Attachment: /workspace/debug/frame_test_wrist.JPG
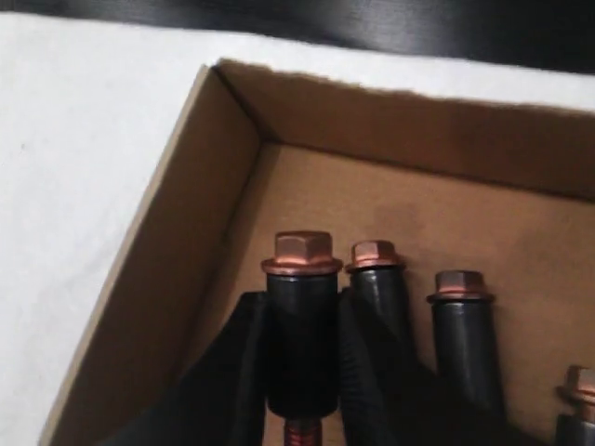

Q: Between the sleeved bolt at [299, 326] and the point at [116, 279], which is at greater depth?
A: Farther: the point at [116, 279]
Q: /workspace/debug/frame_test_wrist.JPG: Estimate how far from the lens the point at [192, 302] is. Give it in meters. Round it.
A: 0.18 m.
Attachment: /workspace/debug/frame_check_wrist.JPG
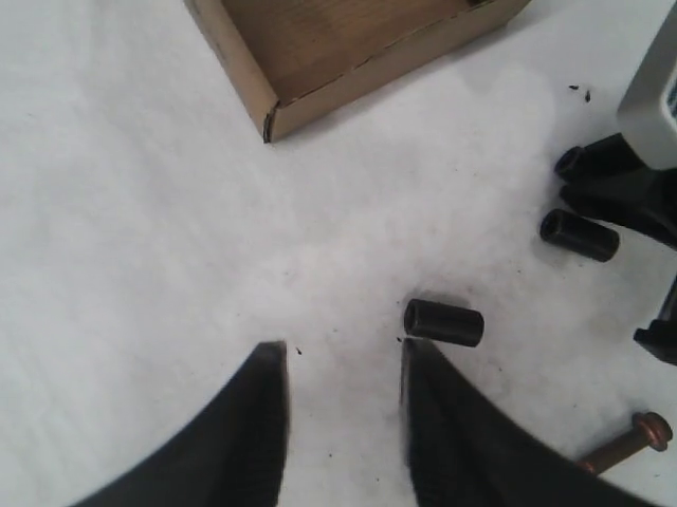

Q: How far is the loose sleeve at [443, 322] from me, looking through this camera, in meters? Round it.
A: About 0.25 m.
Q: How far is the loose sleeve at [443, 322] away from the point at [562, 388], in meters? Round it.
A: It comes to 0.08 m.
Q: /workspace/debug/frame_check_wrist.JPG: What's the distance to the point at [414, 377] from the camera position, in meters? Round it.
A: 0.10 m or so.
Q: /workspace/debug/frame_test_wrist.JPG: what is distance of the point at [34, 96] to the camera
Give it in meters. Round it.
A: Close to 0.25 m.
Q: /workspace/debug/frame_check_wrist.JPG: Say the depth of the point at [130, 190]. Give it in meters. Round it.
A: 0.24 m or so.
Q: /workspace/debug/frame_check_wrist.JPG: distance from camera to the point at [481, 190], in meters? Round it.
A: Roughly 0.27 m.
